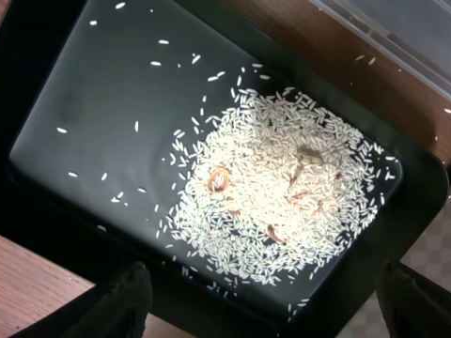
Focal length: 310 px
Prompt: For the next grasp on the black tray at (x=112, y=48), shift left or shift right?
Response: left

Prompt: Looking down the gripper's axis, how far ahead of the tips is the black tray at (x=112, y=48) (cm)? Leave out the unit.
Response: 14.4

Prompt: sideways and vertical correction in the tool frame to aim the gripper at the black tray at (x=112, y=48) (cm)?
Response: 9.8 left, 5.6 up

